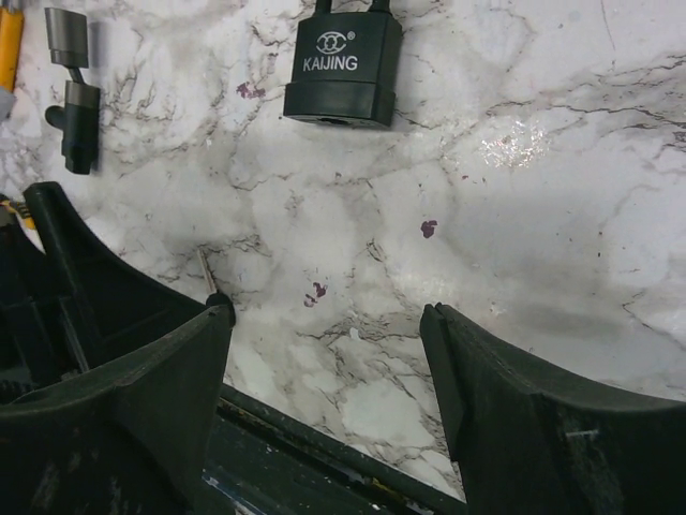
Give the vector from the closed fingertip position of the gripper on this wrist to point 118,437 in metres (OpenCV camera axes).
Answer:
(-0.036, 0.013, -0.073)

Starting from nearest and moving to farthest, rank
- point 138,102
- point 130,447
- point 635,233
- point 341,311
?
point 130,447
point 635,233
point 341,311
point 138,102

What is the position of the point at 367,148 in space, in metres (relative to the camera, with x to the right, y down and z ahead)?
(0.011, -0.059, 0.223)

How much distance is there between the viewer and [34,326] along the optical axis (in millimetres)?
187

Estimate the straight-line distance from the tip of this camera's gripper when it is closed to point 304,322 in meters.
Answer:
0.118

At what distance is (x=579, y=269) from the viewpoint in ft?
0.575

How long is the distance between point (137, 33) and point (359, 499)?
0.370 m

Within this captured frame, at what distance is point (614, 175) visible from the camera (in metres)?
0.164

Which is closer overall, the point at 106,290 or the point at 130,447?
the point at 130,447

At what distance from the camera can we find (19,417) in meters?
0.055

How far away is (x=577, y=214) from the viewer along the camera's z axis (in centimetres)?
17.3

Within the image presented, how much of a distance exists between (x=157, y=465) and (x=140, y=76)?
1.057 feet

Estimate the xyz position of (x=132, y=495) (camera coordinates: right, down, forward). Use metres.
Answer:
(-0.042, 0.046, 0.081)

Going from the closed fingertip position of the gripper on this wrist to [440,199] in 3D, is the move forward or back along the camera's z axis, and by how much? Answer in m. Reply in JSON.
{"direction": "forward", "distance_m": 0.056}

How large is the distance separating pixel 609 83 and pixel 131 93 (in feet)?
1.089

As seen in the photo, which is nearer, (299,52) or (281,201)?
(299,52)

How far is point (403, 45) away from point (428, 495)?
9.39 inches

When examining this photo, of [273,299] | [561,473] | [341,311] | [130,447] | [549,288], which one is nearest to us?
[561,473]

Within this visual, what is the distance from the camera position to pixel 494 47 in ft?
0.596

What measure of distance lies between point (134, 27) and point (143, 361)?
12.84 inches

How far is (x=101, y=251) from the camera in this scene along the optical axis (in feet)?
0.679

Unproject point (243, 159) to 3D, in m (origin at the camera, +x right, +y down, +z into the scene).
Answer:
(-0.067, -0.066, 0.274)

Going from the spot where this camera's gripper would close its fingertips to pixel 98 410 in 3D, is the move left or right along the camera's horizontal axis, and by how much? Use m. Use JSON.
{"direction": "left", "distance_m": 0.036}

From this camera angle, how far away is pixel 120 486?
0.253 feet

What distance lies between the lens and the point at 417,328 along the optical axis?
0.221 metres

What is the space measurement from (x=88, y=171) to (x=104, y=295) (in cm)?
21.6

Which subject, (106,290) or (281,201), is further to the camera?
(281,201)
